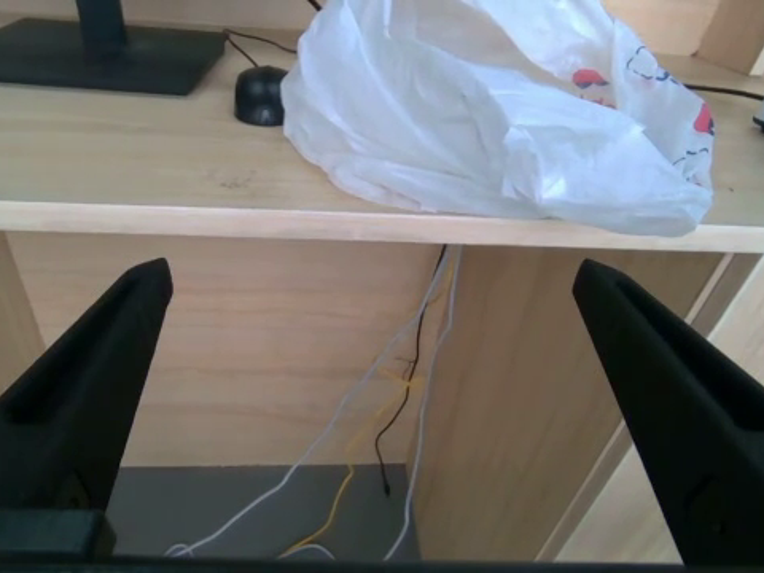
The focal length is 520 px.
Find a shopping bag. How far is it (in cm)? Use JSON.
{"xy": [497, 110], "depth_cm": 22.0}
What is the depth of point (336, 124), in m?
0.322
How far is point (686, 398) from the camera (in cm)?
8.9
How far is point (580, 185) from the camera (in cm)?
23.8
